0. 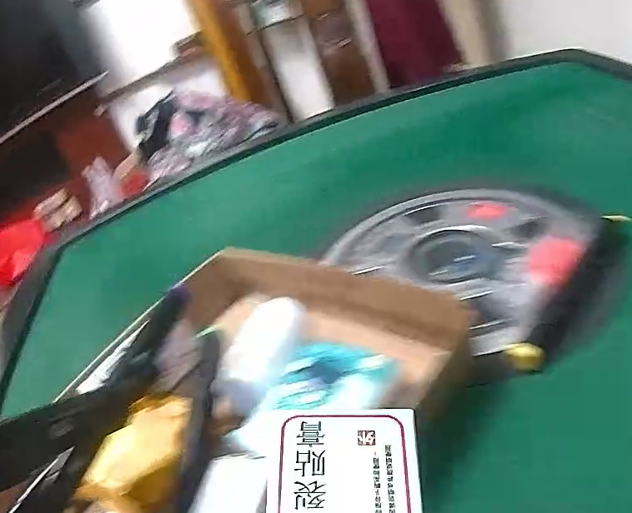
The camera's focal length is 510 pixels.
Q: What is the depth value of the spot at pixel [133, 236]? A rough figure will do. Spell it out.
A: Six hundred millimetres.
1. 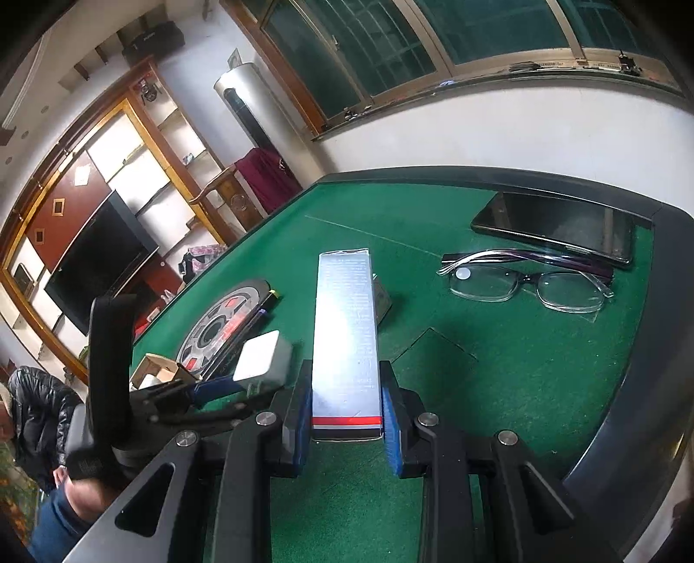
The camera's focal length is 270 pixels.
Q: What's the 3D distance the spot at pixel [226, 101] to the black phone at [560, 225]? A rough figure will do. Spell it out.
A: Two thousand one hundred forty-eight millimetres.
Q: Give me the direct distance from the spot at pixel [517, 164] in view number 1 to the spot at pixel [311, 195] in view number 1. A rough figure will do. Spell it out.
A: Eight hundred fifteen millimetres.
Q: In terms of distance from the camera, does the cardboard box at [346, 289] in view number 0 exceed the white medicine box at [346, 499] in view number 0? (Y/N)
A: Y.
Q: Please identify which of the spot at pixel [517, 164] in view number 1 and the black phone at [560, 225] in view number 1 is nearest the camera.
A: The black phone at [560, 225] in view number 1.
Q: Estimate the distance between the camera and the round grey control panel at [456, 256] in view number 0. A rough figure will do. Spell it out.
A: Three hundred thirty-eight millimetres.
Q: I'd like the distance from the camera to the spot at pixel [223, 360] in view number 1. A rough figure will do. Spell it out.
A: Two hundred seventy-eight millimetres.
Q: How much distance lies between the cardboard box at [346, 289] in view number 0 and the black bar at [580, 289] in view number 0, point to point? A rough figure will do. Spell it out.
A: One hundred thirty-seven millimetres.
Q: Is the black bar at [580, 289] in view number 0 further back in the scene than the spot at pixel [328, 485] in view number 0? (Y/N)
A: Y.
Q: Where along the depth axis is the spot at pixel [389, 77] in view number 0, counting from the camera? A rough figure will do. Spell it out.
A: One thousand three hundred twelve millimetres.
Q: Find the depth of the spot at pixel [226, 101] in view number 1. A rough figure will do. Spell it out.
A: One thousand four hundred thirty-five millimetres.
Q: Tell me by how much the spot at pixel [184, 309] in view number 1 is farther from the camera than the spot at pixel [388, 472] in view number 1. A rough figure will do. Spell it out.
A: Four hundred fifty-seven millimetres.
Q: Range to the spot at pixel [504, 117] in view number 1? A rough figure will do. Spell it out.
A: Six hundred seventy-five millimetres.
